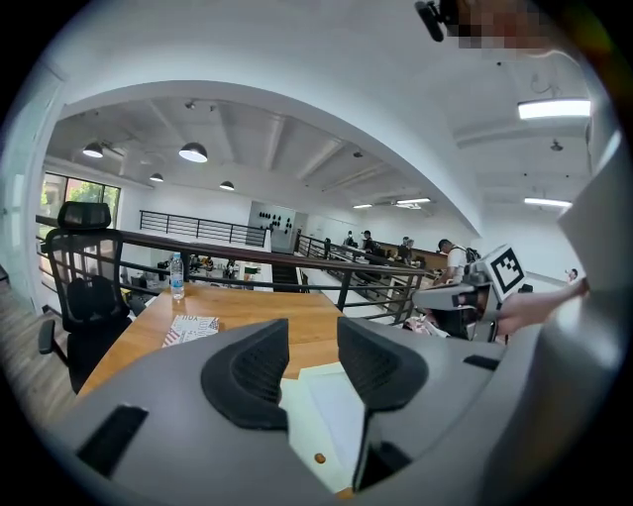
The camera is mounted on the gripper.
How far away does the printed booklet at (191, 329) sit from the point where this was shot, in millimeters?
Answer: 399 mm.
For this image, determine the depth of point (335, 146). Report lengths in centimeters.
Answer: 331.0 cm.
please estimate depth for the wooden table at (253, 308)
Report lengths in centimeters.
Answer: 71.1 cm.
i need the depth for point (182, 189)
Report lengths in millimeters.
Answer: 4623 mm.
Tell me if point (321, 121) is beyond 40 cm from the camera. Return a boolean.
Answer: True
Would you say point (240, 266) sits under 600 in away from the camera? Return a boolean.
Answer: True
